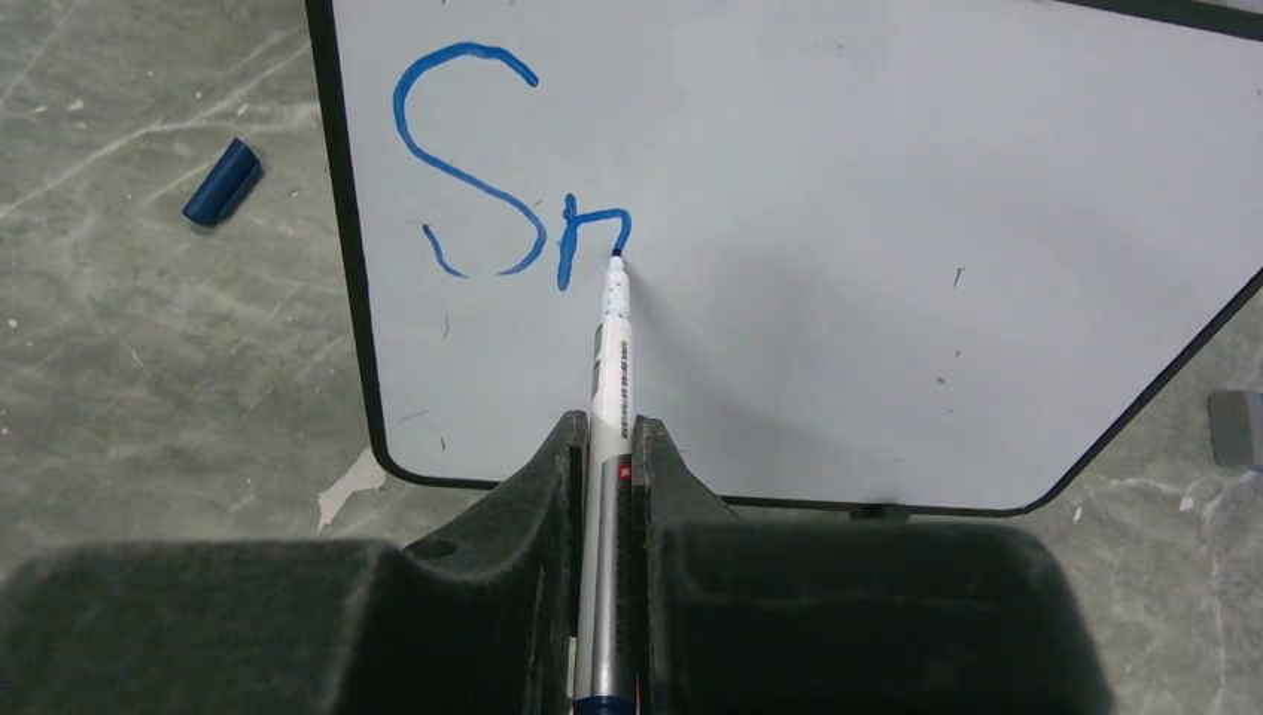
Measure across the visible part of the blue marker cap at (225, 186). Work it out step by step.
Real span ≈ 4.1 cm
Endpoints: (198, 224), (252, 151)
Span in pixels = √((252 - 198)² + (224 - 151)²) = 91 px
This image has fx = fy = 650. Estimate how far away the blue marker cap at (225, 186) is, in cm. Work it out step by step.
Depth = focal length · real span / span in pixels = 650 · 4.1 / 91 = 29.3 cm
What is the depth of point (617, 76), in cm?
16.4
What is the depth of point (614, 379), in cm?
15.5
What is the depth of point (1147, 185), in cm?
19.6
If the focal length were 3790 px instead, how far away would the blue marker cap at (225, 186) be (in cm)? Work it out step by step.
Depth = focal length · real span / span in pixels = 3790 · 4.1 / 91 = 170.8 cm
